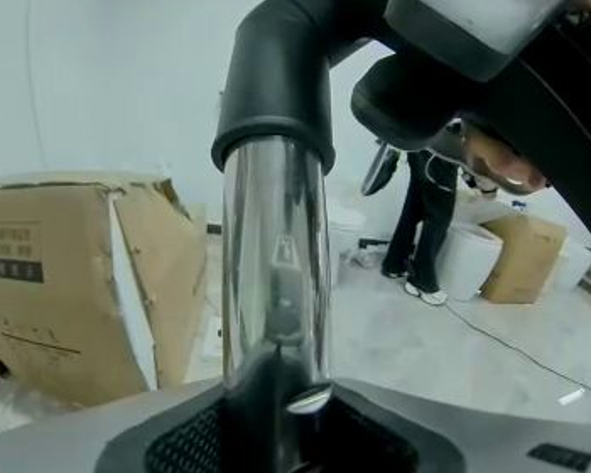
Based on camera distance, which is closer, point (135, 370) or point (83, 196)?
point (83, 196)

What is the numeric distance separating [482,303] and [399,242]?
0.72m

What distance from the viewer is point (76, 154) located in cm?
131.4

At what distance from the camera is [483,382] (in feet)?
2.83

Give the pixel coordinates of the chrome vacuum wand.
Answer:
[277,316]

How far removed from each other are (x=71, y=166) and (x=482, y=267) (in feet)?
8.79

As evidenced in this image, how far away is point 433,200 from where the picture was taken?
135.3cm

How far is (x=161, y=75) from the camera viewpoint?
1.50 metres

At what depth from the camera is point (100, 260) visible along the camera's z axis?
1.237 ft

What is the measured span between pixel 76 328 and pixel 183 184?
157.1 centimetres

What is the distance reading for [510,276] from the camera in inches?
57.11

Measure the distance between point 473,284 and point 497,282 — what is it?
226 mm

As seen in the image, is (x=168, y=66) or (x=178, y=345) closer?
(x=178, y=345)

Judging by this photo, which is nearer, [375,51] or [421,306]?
[421,306]

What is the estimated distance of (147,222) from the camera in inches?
20.21

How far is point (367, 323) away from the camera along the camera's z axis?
1.18 metres

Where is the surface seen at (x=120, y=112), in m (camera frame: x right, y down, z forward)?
(-1.248, -0.927, 1.528)

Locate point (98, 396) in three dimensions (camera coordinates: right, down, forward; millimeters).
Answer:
(-530, 430, 501)
